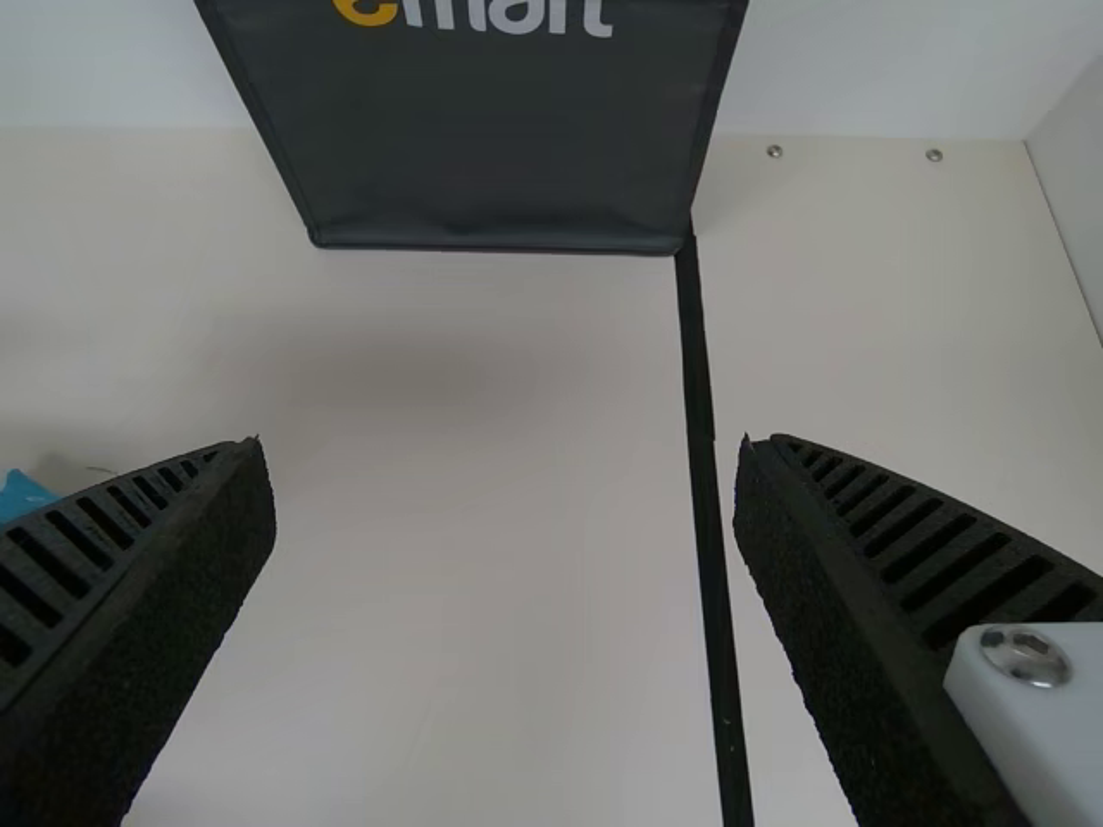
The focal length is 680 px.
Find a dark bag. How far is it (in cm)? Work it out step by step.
Pixel: (442, 124)
Endpoints: (257, 126), (710, 126)
Span in pixels = 710 − 257 = 453 px
True span ≈ 29.4 cm
Distance = focal length × true span ÷ span in pixels = 680 × 29.4 ÷ 453 = 44.1 cm
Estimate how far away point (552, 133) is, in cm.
44.1
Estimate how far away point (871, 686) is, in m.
0.069
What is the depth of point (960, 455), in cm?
47.8
